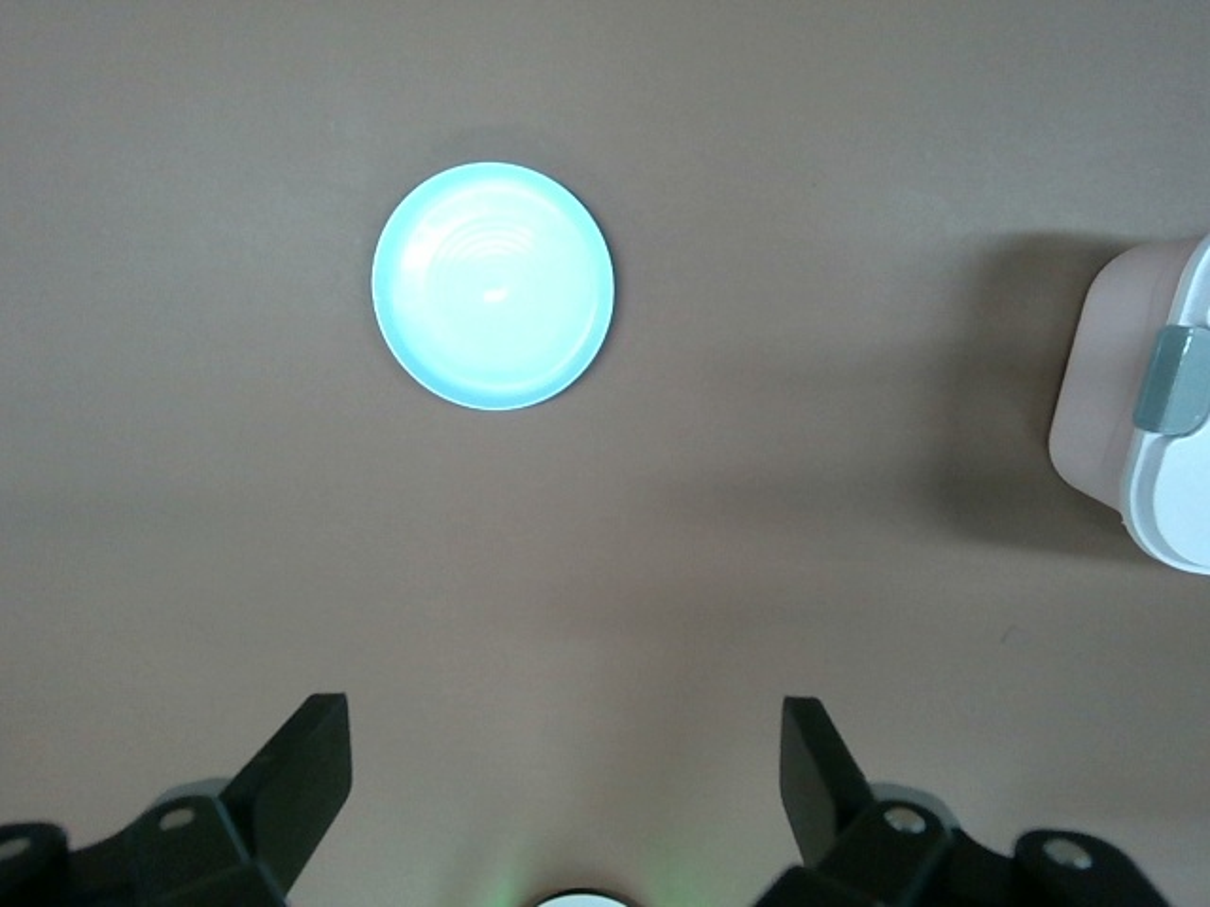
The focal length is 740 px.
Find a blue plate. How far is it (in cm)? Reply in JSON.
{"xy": [494, 269], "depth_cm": 57.2}
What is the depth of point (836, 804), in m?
0.12
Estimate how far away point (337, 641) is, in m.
0.65
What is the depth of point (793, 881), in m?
0.09
